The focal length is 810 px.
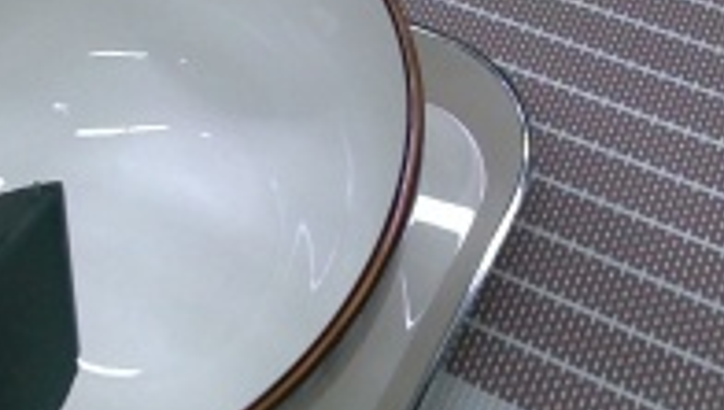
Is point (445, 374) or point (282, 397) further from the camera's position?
point (445, 374)

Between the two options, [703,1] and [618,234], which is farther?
[703,1]

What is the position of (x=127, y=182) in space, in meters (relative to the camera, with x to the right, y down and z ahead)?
(-0.055, -0.005, 0.187)

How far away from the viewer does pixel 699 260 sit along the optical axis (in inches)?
6.94

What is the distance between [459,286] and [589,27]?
0.079 metres

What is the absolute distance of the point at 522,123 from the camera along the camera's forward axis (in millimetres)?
169

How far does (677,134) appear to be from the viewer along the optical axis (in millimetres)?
189

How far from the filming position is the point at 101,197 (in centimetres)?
18.7

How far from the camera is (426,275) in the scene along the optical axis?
0.177 meters

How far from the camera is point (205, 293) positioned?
17.8 cm

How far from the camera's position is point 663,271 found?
0.176 m

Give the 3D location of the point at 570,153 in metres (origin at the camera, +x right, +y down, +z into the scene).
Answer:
(0.049, -0.012, 0.189)

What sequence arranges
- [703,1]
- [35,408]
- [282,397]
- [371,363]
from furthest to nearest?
[703,1] → [371,363] → [282,397] → [35,408]

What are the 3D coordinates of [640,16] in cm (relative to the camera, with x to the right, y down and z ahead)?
(7.1, -4.8, 20.4)

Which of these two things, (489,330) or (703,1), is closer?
(489,330)

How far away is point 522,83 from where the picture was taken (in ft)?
0.650

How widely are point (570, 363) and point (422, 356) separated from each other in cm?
3.1

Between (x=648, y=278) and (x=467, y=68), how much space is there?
0.060 m

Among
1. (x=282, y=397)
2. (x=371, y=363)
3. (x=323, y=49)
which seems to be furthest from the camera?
(x=371, y=363)

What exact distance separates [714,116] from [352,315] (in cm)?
12.4

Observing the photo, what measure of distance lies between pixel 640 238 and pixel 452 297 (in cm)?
4.5

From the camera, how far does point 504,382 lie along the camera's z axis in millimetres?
168
